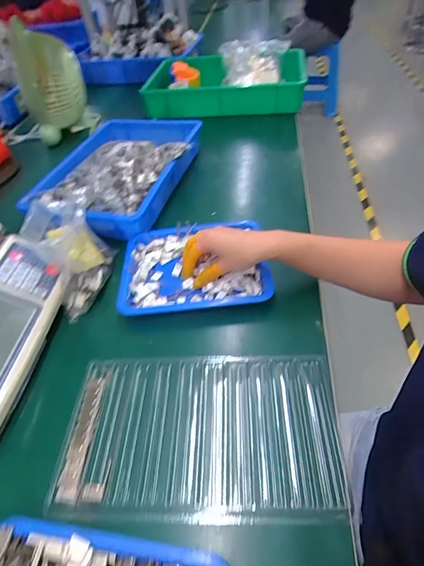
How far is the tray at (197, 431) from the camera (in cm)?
35.9
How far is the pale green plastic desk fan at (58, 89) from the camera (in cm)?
83.4
